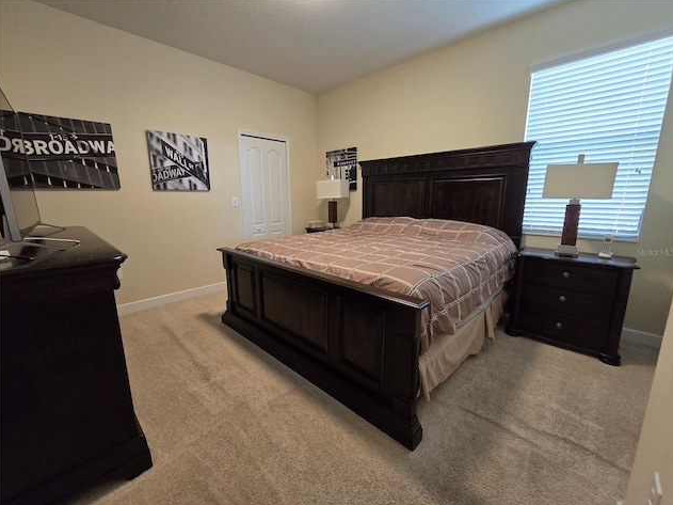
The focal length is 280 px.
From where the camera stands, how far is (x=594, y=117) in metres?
2.34

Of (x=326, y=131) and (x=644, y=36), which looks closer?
(x=644, y=36)

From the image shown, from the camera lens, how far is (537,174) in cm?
268

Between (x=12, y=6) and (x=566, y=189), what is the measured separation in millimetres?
4506

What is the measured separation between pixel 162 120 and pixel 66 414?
297 cm

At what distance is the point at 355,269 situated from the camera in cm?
163

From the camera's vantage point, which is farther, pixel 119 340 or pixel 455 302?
pixel 455 302

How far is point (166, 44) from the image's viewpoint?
295 centimetres

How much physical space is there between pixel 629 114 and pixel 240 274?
3366mm

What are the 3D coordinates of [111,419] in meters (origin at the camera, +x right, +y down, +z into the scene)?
(-0.92, 0.68, 1.16)

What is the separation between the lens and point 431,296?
56.1 inches

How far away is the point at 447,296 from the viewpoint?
60.1 inches

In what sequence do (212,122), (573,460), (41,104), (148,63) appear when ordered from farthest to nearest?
(212,122) > (148,63) > (41,104) > (573,460)

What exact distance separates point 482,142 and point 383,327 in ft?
8.18

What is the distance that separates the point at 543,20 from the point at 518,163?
1.20 m

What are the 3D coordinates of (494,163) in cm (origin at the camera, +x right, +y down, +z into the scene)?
(158, -89, 283)

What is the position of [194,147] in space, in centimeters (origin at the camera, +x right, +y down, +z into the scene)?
(-165, -122, 329)

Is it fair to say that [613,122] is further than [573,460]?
Yes

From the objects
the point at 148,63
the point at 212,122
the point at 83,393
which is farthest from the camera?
the point at 212,122

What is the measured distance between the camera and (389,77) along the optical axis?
140 inches

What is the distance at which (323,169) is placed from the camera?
15.1 feet

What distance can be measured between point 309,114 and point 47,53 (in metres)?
2.94

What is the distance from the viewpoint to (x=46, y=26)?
234 centimetres
